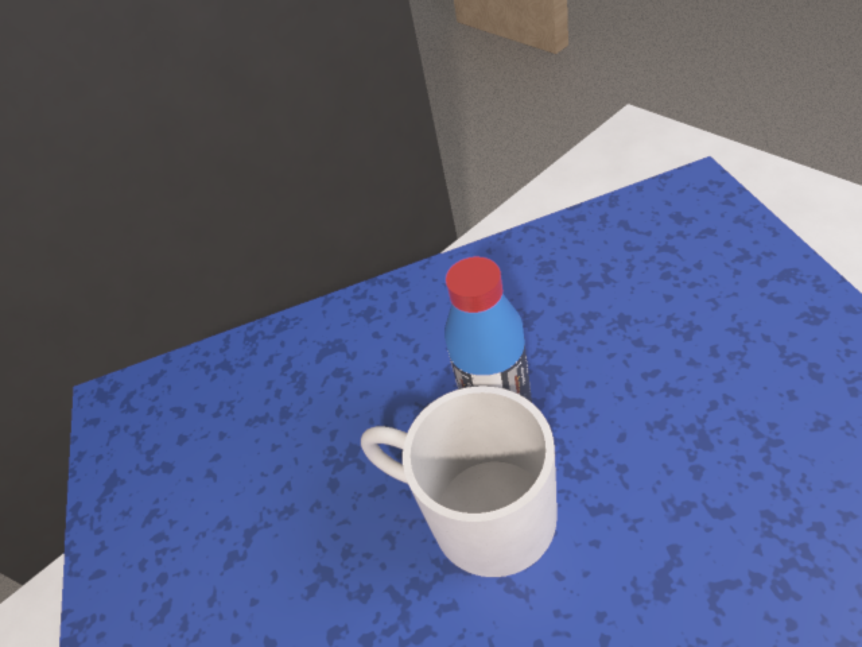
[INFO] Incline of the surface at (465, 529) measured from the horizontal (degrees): 89 deg
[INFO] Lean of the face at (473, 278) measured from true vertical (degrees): 90 deg
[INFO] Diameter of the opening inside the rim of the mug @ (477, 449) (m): 0.075 m
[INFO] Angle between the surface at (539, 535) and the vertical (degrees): 2 deg
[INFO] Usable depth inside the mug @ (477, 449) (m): 0.080 m
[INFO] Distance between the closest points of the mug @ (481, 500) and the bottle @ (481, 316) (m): 0.005 m
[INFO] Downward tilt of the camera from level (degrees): 48 deg
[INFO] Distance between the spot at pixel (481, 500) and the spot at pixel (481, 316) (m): 0.136 m
